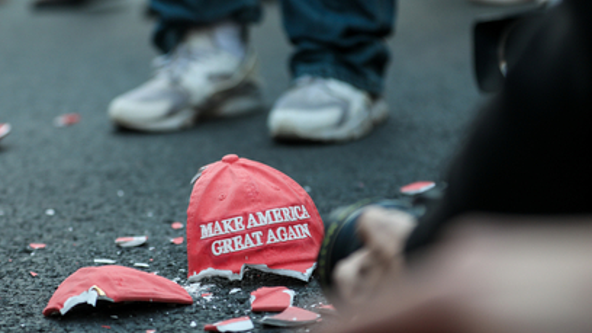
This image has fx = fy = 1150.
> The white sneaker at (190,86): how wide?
About 12 cm.
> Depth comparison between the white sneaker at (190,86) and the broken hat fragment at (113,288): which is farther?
The white sneaker.
